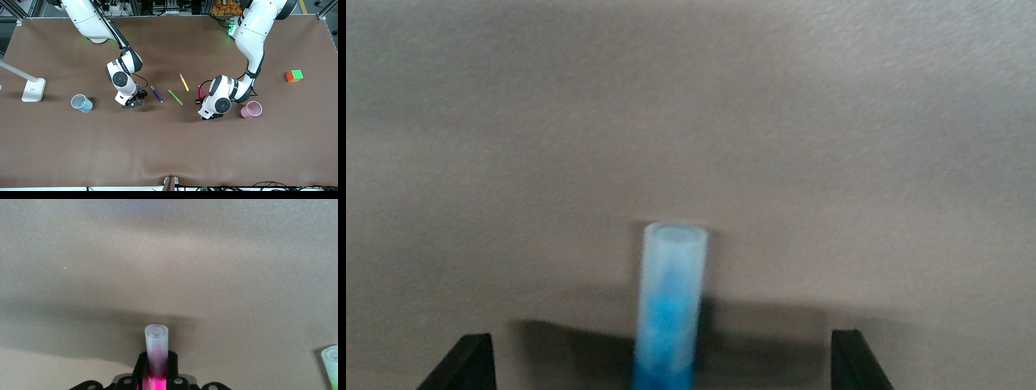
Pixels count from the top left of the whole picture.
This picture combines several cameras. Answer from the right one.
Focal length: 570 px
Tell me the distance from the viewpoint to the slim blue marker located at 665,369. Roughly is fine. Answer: About 0.14m
